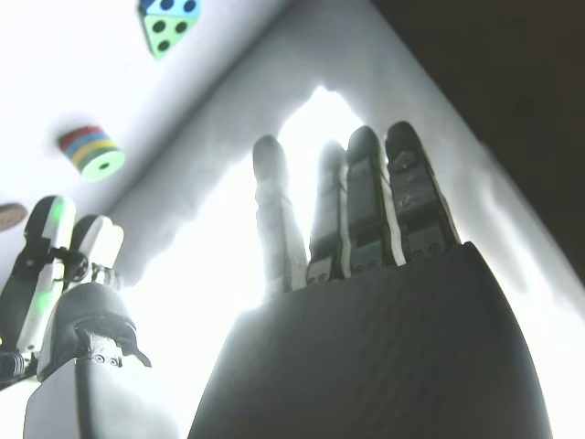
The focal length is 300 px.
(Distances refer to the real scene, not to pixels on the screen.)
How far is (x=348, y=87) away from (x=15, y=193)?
1.188 feet

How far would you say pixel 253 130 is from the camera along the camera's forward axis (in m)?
0.379

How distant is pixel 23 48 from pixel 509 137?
41.4 cm

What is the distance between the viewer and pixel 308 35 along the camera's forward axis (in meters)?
0.343

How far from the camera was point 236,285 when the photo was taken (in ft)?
1.397

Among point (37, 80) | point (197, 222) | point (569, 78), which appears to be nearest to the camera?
point (37, 80)

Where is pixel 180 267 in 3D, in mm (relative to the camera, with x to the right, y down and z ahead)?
(-197, 51, 449)

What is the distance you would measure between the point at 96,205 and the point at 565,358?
2.041ft

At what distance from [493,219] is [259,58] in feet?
1.078

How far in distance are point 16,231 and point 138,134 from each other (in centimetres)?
18.4

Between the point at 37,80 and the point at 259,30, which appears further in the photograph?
the point at 259,30

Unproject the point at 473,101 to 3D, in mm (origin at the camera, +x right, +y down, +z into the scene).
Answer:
(170, -140, 319)

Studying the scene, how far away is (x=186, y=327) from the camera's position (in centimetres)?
45.8

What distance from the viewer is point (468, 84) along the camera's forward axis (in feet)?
1.042

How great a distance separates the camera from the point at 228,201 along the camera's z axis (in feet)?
1.343

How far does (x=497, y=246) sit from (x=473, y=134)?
12.4 centimetres

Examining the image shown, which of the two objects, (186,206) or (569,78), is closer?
(569,78)

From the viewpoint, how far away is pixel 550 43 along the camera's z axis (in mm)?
296

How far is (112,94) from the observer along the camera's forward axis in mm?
274

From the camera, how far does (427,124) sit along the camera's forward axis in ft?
1.077

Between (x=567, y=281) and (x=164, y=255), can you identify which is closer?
(x=567, y=281)

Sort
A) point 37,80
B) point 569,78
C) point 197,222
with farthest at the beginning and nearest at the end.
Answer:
point 197,222 → point 569,78 → point 37,80

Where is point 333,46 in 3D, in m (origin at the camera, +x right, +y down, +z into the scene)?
(0.023, -0.211, 0.339)
